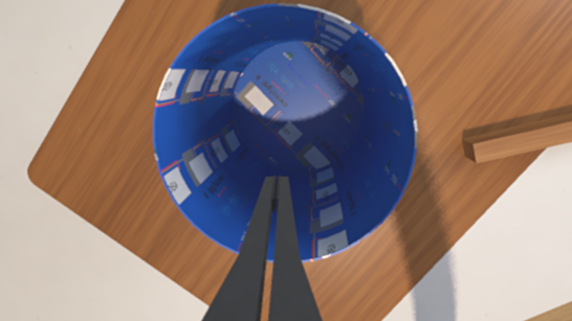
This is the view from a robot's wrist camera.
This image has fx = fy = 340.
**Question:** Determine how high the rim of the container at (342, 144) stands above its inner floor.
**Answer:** 0.15 meters

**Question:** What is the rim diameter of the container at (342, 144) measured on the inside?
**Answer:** 0.13 meters

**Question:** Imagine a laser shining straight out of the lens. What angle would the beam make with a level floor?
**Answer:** 74°

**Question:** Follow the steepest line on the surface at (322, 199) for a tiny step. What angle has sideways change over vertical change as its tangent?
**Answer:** 1°

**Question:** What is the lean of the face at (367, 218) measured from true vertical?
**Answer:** 0°

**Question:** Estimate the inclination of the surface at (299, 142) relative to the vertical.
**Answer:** 90°

